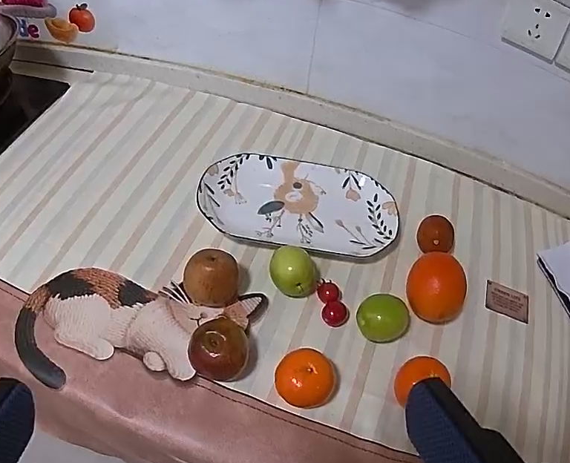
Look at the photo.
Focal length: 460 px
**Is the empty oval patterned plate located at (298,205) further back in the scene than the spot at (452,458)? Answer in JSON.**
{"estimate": true}

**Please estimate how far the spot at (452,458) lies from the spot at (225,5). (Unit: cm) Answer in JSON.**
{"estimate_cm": 71}

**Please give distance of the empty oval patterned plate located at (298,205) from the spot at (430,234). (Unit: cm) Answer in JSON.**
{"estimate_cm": 19}

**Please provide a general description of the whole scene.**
An elongated white dish with a painted animal and plant design sits near a pale wall, with several round fruits in green, orange, red and brown spread out in front of it. A flat picture of a reclining cat lies at the lower left, beside a pinkish-brown border. Dark gripper parts are visible at the lower corners of the image.

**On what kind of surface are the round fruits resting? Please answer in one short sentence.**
The fruits rest on a flat surface with a striped, light-coloured covering.

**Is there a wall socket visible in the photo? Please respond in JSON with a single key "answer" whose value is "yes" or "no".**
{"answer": "yes"}

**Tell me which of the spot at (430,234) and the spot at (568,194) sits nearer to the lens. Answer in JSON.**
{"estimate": "spot at (430,234)"}

